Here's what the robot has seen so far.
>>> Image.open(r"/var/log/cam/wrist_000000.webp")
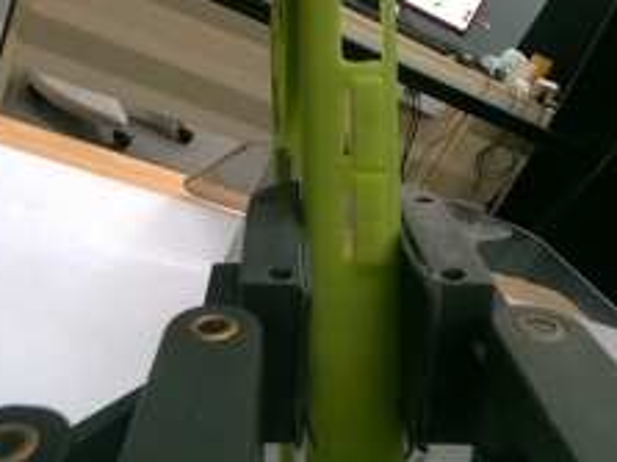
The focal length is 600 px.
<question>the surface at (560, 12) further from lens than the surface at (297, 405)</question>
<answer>yes</answer>
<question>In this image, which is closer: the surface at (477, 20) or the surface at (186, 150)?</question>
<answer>surface at (477, 20)</answer>
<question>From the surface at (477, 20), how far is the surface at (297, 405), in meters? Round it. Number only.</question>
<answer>2.0</answer>
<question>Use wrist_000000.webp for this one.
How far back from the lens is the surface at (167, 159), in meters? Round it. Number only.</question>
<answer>2.1</answer>
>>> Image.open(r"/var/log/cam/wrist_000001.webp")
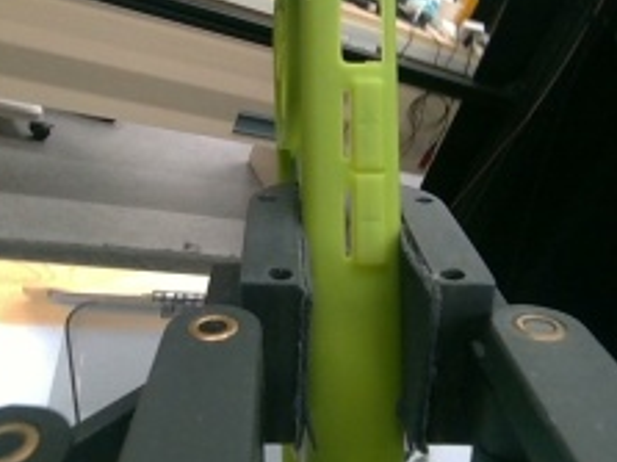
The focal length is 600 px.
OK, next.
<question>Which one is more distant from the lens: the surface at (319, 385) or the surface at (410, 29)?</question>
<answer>surface at (410, 29)</answer>
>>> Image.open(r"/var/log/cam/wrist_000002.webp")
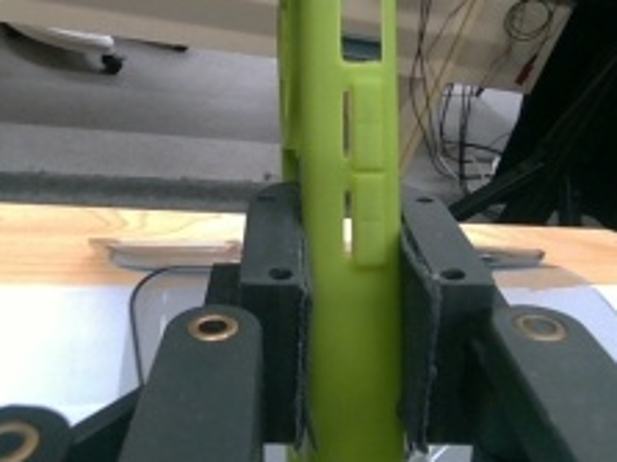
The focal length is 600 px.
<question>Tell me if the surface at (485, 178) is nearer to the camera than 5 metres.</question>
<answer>yes</answer>
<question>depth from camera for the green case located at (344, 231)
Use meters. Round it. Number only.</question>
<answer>0.1</answer>
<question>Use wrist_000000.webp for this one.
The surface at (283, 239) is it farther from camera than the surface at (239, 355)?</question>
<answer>yes</answer>
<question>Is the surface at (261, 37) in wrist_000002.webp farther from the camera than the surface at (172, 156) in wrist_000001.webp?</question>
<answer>no</answer>
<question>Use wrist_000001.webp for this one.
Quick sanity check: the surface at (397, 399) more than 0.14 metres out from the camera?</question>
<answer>no</answer>
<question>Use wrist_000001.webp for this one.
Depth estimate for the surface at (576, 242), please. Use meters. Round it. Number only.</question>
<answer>1.6</answer>
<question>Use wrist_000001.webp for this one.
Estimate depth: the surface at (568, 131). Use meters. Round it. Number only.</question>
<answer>1.5</answer>
